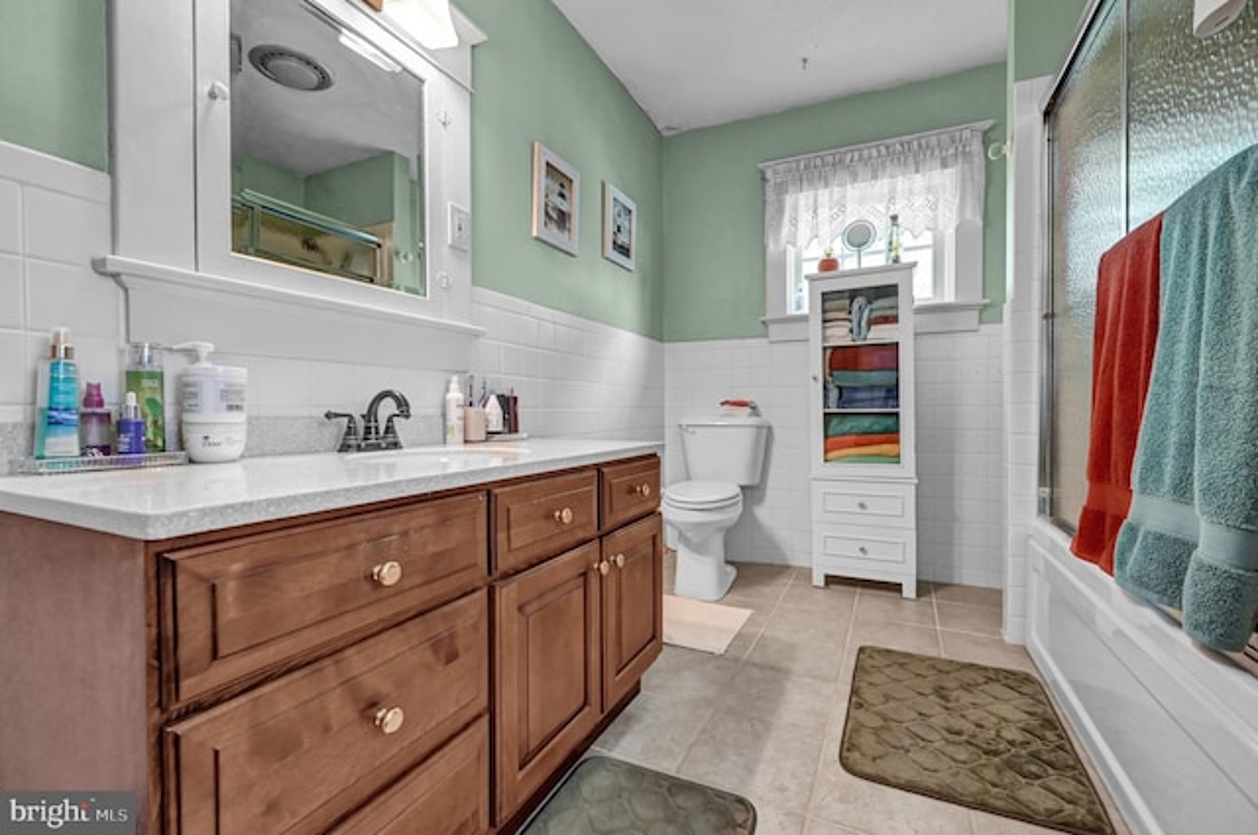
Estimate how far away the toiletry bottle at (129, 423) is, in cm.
97.6
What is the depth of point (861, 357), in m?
2.754
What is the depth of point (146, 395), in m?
1.019
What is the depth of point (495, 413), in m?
1.841
